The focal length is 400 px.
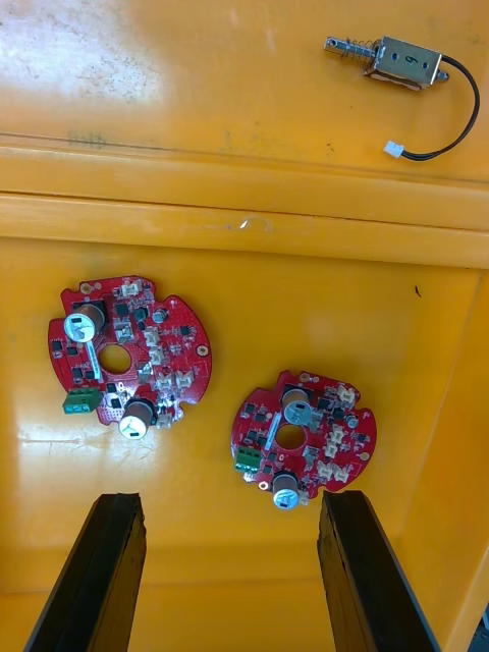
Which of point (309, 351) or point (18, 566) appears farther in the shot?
point (18, 566)

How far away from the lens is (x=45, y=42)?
0.176m

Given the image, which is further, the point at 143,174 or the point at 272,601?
the point at 272,601

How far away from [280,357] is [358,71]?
15.6cm

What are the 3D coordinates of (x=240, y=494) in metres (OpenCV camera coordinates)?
(0.004, 0.125, 0.279)

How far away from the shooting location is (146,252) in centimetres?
21.2

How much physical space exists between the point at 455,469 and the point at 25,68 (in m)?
0.325

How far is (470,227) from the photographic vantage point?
159 mm

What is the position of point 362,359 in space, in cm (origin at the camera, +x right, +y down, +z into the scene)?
(7.9, 2.7, 25.0)

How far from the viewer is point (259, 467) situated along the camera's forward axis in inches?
10.07

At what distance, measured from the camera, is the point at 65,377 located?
0.229 m

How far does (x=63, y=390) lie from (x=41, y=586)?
0.169 meters

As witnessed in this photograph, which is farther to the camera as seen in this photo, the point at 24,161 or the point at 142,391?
the point at 142,391

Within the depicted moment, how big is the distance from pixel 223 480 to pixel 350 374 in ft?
0.370

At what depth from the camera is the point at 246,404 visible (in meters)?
0.250

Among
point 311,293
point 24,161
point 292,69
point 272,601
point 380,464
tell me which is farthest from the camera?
point 272,601

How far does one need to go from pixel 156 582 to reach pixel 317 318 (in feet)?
0.781

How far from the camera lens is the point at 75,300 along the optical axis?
21.2cm

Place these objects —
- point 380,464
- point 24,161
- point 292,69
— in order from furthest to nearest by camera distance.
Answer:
point 380,464
point 292,69
point 24,161

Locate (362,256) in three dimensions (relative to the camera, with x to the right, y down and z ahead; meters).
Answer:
(0.050, -0.024, 0.158)

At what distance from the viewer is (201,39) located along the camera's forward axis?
181 mm

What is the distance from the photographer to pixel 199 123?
0.194 metres

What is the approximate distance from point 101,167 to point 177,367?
0.118m
